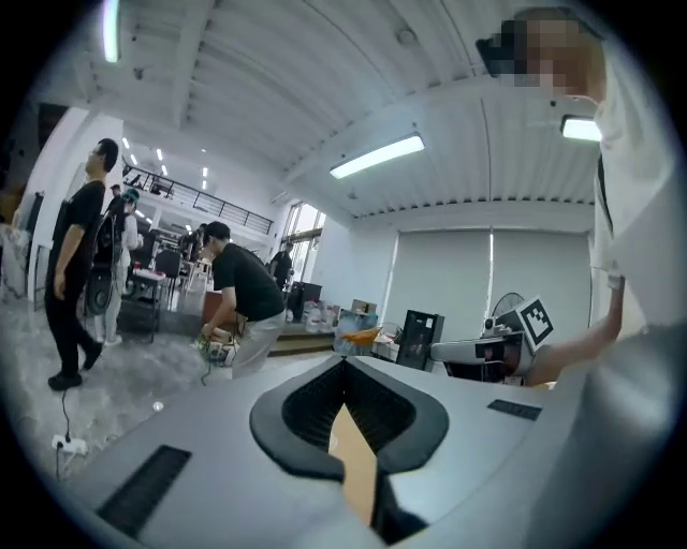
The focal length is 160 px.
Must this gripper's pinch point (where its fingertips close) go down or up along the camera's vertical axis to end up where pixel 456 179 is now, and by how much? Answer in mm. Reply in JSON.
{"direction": "up", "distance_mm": 1397}

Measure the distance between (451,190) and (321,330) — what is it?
11.896 feet

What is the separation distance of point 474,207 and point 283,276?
398.6 centimetres

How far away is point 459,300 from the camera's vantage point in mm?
2374

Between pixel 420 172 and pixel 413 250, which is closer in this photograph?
pixel 420 172

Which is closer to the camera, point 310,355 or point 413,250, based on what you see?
point 310,355

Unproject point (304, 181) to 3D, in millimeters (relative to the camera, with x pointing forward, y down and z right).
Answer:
(2880, -1756, -780)

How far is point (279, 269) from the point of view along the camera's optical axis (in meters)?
3.420

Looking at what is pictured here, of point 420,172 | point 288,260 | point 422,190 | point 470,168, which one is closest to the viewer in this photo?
point 470,168

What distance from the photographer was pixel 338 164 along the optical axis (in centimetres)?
184.5

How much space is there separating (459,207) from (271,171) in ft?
11.114

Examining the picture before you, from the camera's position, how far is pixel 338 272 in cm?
426.9

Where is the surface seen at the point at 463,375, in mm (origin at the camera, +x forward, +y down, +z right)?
(181, 155, 175)

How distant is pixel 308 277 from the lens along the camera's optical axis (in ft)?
18.468

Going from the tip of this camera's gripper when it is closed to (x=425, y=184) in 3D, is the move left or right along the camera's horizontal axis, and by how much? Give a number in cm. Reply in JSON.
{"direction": "right", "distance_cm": 129.2}

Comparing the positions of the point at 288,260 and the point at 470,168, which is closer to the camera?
the point at 470,168

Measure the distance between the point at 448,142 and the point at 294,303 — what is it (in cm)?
396.2

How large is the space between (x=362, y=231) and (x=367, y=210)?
0.562 m

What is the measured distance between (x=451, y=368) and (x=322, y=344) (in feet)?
10.018

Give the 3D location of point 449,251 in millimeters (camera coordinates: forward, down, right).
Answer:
(2654, -363, 1927)

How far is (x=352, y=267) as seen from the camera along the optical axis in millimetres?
3976

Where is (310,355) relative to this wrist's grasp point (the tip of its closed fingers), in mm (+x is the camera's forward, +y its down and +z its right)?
(2398, 1369, -570)

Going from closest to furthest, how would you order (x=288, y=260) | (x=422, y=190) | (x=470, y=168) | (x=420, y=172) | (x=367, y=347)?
(x=470, y=168)
(x=420, y=172)
(x=422, y=190)
(x=367, y=347)
(x=288, y=260)

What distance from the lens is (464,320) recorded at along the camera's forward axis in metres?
2.254

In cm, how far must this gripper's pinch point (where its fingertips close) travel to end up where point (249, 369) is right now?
121.1

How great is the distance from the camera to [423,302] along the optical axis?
2.798 m

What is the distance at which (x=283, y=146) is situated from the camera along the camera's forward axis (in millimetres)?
1977
